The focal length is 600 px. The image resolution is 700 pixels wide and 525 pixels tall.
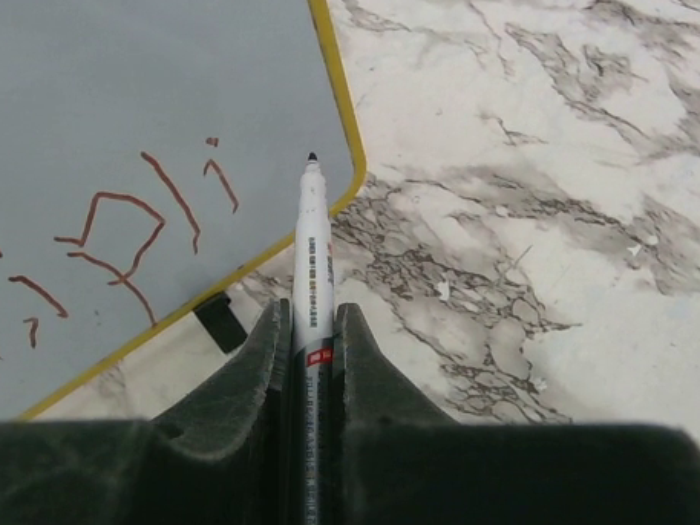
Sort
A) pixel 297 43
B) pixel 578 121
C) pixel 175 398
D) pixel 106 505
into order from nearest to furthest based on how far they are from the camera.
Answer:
pixel 106 505 → pixel 297 43 → pixel 175 398 → pixel 578 121

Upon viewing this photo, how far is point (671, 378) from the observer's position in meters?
0.244

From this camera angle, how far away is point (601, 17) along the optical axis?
1.023ft

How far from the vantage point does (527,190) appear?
10.97 inches

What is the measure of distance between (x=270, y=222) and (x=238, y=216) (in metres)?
0.017

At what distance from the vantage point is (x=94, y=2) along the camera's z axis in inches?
5.69

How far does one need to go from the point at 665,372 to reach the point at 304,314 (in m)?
0.178

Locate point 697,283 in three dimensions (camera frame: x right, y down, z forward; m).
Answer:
(0.149, 0.009, 0.257)

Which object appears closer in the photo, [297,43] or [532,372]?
[297,43]

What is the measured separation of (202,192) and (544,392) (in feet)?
0.512

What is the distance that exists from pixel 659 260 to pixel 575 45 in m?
0.122

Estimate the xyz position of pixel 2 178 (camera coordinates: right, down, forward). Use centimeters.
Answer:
(-9.6, -2.3, 16.3)

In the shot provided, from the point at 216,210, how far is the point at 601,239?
0.168m

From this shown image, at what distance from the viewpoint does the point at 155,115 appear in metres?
0.178

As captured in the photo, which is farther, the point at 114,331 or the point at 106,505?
the point at 114,331

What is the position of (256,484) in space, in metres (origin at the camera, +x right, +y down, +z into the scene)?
(-0.011, 0.026, 0.071)

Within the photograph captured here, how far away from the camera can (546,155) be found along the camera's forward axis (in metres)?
0.285

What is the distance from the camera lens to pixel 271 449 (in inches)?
3.29

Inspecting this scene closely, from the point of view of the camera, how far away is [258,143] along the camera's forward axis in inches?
8.19

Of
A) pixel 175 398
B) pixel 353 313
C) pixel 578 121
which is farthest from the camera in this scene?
pixel 578 121

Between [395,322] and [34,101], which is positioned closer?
[34,101]

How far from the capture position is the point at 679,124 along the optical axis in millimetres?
285

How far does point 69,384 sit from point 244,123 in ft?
0.431
